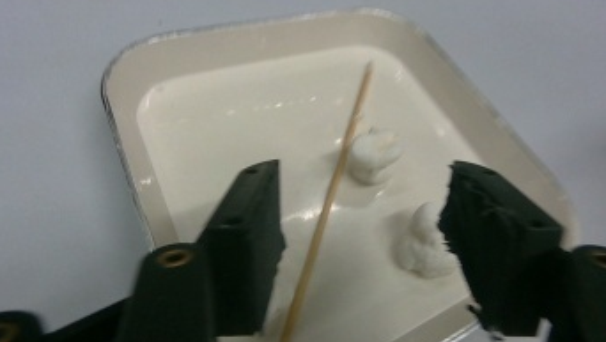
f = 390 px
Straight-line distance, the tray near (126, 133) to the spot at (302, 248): 0.074 m.
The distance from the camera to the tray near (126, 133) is 0.140 m.
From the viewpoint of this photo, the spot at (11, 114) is 0.154 m away.
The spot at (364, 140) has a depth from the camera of 0.147 m.
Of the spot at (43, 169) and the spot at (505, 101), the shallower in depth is the spot at (43, 169).
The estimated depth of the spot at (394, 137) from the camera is 0.148 m.
